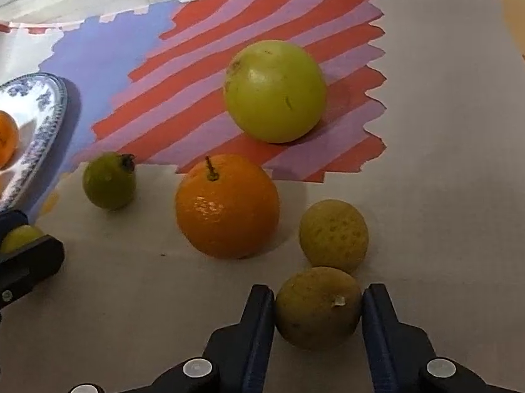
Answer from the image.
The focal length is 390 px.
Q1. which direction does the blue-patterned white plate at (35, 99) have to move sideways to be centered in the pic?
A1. right

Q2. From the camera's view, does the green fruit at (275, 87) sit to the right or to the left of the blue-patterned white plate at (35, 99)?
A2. right

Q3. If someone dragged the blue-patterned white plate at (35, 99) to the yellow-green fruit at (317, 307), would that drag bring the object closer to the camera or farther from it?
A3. closer

